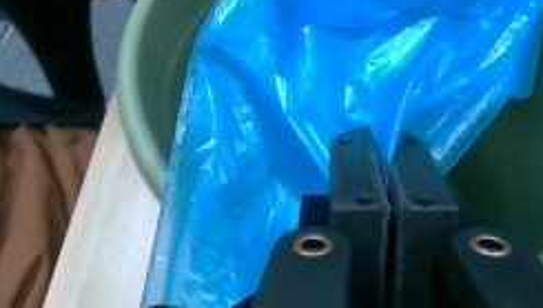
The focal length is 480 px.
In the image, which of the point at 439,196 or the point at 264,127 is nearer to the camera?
the point at 439,196

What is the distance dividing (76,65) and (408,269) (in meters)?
0.568

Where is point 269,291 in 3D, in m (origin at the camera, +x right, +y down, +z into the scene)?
(0.000, 0.018, 0.063)

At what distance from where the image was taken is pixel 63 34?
1.747 ft

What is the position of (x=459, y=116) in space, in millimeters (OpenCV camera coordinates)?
(53, -11, 130)

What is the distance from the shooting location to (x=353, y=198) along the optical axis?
82 mm

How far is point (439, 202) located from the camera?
7.7 cm

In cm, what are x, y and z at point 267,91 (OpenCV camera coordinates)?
(-0.1, -2.0, 15.3)

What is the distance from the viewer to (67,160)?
1.474ft

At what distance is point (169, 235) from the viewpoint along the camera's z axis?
5.13 inches

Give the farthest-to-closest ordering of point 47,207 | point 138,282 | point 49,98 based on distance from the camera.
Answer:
point 49,98 → point 47,207 → point 138,282

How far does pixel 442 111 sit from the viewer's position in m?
0.131

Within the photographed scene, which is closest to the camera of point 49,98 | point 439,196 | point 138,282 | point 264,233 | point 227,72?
point 439,196

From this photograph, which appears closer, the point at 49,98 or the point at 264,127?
the point at 264,127

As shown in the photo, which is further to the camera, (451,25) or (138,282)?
(138,282)

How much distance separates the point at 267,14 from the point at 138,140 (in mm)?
61

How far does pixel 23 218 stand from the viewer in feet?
1.292

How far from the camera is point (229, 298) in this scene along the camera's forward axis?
0.119 metres

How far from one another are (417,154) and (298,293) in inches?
1.94

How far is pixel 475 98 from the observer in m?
0.133

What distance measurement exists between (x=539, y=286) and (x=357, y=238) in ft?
0.094

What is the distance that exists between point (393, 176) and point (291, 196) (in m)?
0.044

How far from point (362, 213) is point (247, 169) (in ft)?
0.208
